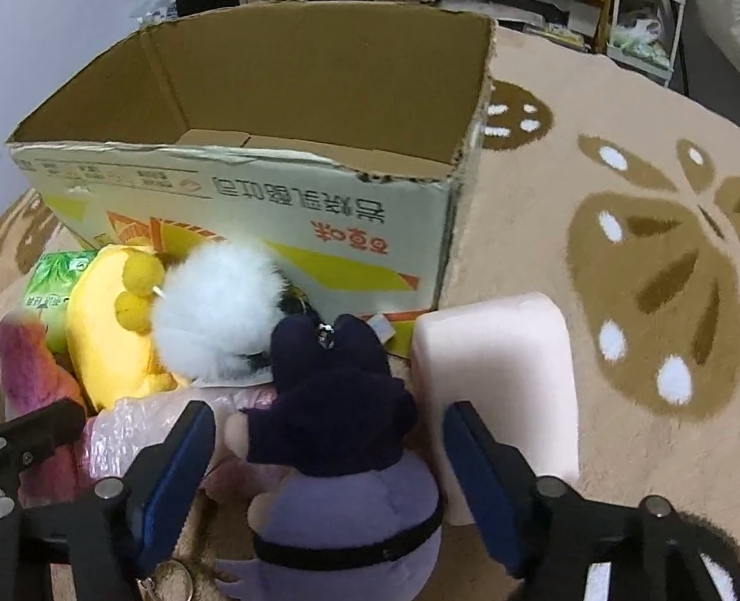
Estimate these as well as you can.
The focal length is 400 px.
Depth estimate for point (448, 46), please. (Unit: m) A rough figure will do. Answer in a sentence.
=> Point (448, 46) lies at roughly 0.18 m from the camera.
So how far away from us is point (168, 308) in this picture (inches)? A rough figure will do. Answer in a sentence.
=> The distance from the camera to point (168, 308) is 5 in.
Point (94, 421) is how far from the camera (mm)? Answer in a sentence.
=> Point (94, 421) is at a depth of 127 mm.
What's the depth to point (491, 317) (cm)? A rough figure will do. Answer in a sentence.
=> Point (491, 317) has a depth from the camera of 13 cm.
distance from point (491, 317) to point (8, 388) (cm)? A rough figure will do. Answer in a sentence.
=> In the real scene, point (491, 317) and point (8, 388) are separated by 19 cm, point to point.
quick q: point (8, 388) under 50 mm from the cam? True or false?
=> False
